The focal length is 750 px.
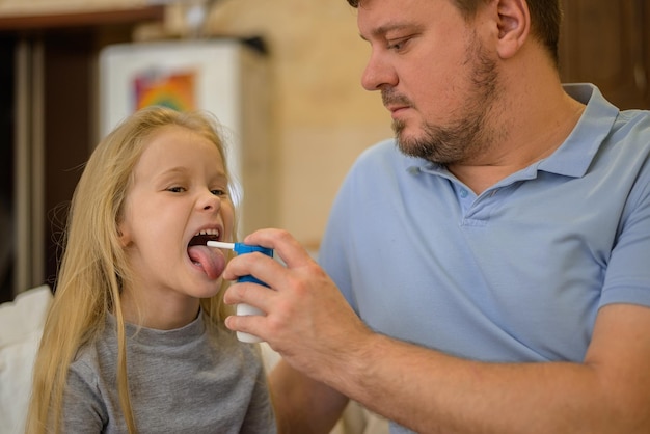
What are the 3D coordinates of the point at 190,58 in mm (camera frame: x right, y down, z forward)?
(-689, -812, 3854)

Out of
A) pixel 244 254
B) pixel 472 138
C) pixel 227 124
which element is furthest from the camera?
pixel 227 124

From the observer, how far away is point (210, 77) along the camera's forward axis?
3.82 m

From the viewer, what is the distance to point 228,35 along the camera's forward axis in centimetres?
427

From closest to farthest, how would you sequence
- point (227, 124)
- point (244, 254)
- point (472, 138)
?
point (244, 254)
point (472, 138)
point (227, 124)

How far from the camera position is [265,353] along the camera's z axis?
1544mm

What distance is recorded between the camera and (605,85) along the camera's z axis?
2.72 metres

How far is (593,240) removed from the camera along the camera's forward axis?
1.12m

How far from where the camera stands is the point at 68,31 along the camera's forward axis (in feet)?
14.5

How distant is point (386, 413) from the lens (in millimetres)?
1009

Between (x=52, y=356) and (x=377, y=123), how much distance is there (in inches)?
123

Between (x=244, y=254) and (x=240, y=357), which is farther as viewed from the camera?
(x=240, y=357)

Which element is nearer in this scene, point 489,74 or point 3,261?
point 489,74

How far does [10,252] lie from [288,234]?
379 centimetres

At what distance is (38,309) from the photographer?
1.46 metres

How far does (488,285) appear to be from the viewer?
3.86 feet

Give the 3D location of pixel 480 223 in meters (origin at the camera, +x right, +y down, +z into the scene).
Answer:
(0.25, 0.01, 1.21)

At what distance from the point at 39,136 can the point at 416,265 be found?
371 cm

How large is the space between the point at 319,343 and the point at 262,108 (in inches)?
128

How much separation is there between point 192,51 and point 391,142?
260cm

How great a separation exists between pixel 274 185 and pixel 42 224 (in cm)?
140

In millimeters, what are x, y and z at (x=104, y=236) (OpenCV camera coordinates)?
(-350, 30, 1192)

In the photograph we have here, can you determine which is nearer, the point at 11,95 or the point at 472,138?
the point at 472,138
